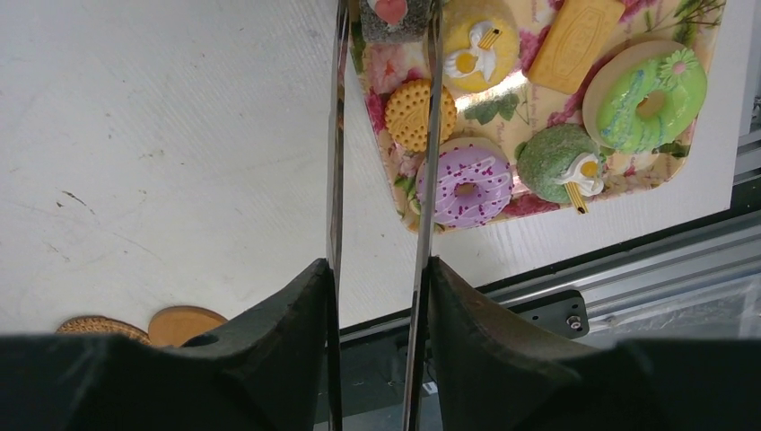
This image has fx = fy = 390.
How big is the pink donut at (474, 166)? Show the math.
Actual size ≈ 6.5 cm
Edge pixels: (471, 226), (479, 138)
Apparent size = √((479 - 471)² + (226 - 138)²) = 88 px
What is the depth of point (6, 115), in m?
0.266
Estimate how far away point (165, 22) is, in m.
0.234
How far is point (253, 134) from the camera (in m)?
0.278
